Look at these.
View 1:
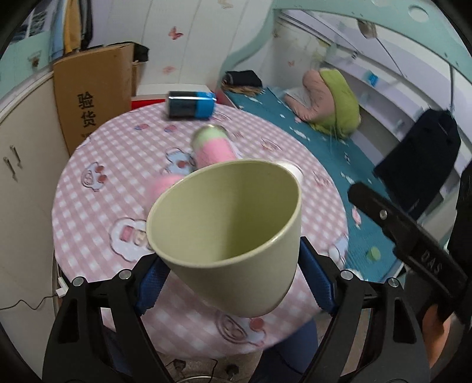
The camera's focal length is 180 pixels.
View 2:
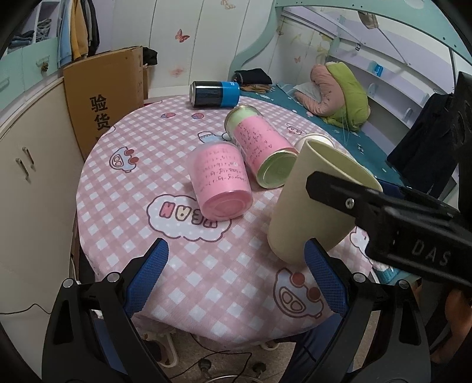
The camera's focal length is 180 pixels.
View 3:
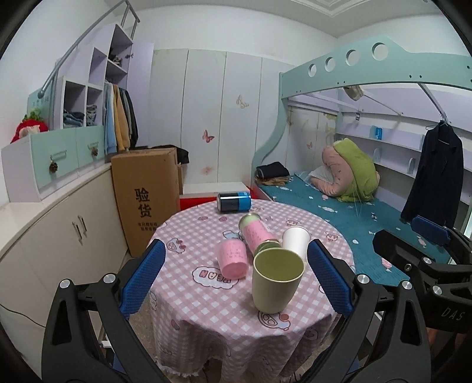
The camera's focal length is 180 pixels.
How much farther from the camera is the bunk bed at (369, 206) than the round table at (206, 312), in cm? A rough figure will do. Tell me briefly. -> Just about 110 cm.
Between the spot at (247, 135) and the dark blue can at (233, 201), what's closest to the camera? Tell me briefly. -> The dark blue can at (233, 201) is nearer.
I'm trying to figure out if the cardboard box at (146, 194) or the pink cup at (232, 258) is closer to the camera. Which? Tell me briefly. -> Should be the pink cup.
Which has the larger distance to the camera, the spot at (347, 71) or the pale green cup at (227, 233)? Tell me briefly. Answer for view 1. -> The spot at (347, 71) is more distant.
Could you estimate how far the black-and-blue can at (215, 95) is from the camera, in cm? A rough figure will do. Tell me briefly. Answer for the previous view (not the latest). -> Around 37 cm.
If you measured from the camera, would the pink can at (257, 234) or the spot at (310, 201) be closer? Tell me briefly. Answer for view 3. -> That's the pink can at (257, 234).
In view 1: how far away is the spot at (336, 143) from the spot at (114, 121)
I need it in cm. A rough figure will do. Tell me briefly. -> 152 cm
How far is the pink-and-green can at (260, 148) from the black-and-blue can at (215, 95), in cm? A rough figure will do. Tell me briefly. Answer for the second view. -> Just about 24 cm.
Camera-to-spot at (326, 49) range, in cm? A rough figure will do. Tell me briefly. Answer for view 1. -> 146 cm, roughly.
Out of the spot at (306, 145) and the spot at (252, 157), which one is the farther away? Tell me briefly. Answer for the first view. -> Looks like the spot at (306, 145).
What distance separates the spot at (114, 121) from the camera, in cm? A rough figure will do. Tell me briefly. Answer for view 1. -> I'd estimate 33 cm.
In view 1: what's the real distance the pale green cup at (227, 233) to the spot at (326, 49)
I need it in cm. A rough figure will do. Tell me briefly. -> approx 239 cm
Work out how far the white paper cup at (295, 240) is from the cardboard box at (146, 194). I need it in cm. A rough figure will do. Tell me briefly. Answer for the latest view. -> Best guess: 106 cm.
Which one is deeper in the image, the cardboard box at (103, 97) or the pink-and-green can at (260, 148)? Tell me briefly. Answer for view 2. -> The cardboard box is farther.
